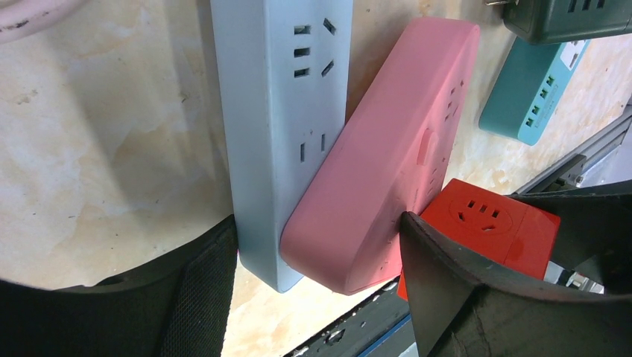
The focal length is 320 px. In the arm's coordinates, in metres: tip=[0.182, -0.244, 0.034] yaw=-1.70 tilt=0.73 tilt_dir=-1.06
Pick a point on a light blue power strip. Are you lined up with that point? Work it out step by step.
Light blue power strip: at (538, 68)
Spot straight below the gripper: (321, 220)
Offset right in the image ≈ 0.190 m
Offset up in the image ≈ 0.054 m
Image right, in the arm's axes = (cos(yaw), sin(yaw)) = (cos(-1.70), sin(-1.70)) = (-0.129, -0.992)
Image up, in the arm's axes = (-sin(yaw), cos(yaw)) = (0.992, -0.129)
Move = offset right × image right + offset up × image up = 0.190 × (-0.129, -0.992) + 0.054 × (0.992, -0.129) = (0.029, -0.195) m
Goal = tip + move = (0.182, -0.244) + (0.029, -0.195) = (0.211, -0.439) m
Length of the move = √(0.029² + (-0.195)²) = 0.197 m
Lined up (within 0.02 m)? 0.197 ≥ 0.02, so no
